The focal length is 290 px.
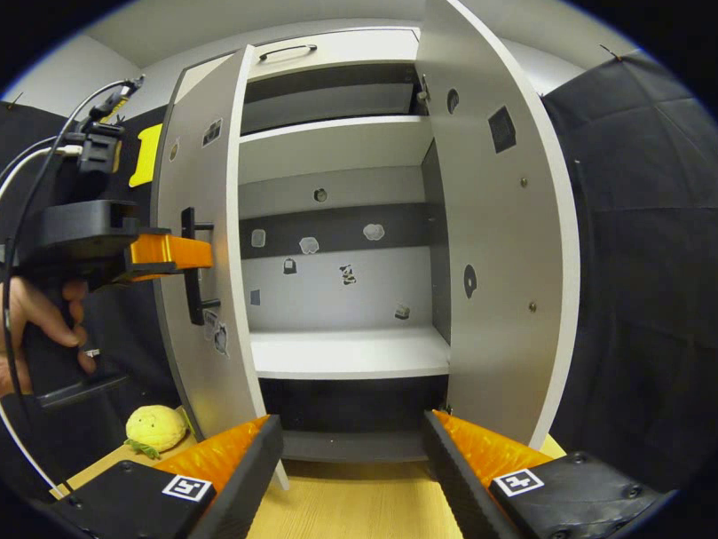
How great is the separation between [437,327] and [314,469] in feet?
1.493

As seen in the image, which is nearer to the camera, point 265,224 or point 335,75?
point 335,75

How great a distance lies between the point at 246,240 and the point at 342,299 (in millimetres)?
295

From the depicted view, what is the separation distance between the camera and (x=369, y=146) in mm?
512

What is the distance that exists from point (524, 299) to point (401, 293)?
0.473 m

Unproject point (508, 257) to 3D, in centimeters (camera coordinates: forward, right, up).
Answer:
(20.8, 12.1, 1.3)

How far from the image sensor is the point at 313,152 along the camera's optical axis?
525 mm

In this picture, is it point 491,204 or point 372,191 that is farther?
point 372,191

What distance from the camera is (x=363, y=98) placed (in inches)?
21.66

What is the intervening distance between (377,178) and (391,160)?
6.4 cm

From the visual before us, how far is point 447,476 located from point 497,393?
164 millimetres

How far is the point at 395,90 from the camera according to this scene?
1.672 ft

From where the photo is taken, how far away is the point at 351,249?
0.656m

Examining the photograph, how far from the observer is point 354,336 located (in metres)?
0.593

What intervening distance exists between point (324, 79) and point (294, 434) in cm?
82.5

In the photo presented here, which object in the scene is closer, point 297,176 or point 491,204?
point 491,204

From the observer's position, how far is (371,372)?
0.417 metres

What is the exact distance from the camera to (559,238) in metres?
0.135

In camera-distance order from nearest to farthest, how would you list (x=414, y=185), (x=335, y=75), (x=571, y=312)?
(x=571, y=312), (x=335, y=75), (x=414, y=185)

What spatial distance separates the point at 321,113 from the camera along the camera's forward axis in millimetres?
618

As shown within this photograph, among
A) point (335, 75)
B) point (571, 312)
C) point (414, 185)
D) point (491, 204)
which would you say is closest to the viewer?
point (571, 312)

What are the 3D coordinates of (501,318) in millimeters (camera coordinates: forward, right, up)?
(222, 125, -46)

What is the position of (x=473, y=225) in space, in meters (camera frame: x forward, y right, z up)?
(0.283, 0.122, 0.054)
